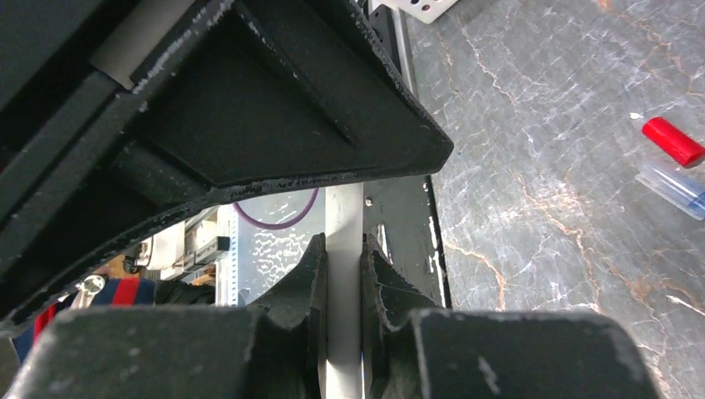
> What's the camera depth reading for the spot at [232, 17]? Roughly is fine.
Looks like 8 cm.
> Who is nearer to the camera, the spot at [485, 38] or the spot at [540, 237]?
It's the spot at [540, 237].
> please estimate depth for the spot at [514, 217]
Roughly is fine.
Approximately 28 cm.
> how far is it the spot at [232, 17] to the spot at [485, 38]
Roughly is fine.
About 30 cm.
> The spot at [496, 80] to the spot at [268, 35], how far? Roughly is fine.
Approximately 27 cm.
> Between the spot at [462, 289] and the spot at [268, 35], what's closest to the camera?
That's the spot at [268, 35].
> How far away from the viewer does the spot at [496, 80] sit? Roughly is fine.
30 cm, roughly.
